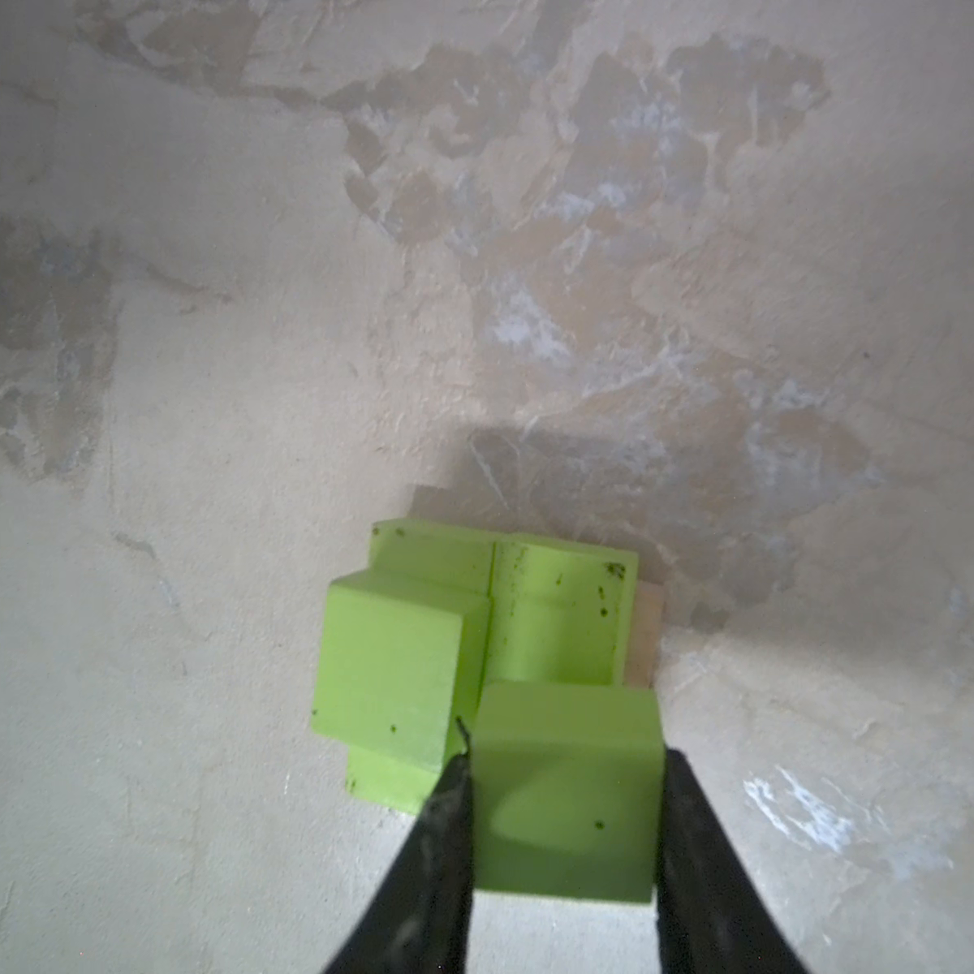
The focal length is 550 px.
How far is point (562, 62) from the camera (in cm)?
14.4
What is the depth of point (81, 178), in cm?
18.2
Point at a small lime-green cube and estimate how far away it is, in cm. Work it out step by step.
Position in the image: (569, 745)
Opposite edges: (474, 783), (661, 796)
Size in the image = √((661 − 474)² + (796 − 783)²) = 187 px
Real size ≈ 2.9 cm
Distance = focal length × real size ÷ size in the image = 550 × 2.9 ÷ 187 = 8.5 cm
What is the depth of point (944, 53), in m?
0.12
